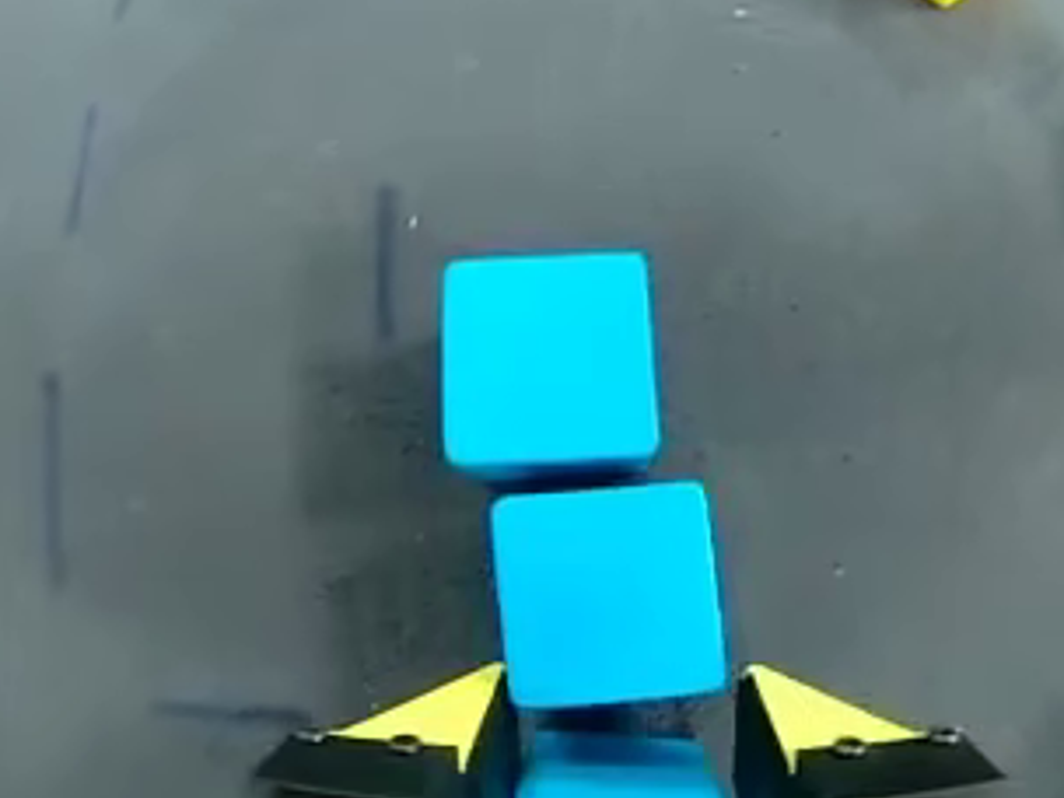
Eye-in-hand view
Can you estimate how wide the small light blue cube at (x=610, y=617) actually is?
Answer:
0.029 m
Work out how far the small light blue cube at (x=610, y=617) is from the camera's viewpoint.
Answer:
0.096 m
